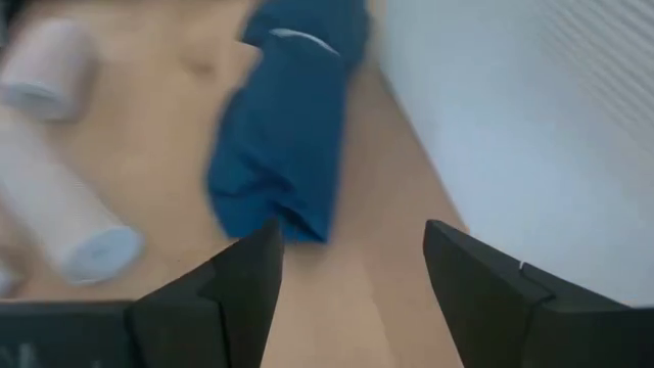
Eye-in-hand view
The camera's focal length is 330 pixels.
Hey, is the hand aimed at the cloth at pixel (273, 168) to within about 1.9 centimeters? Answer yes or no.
No
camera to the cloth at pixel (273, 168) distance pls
Roughly 20.8 centimeters from the viewpoint.
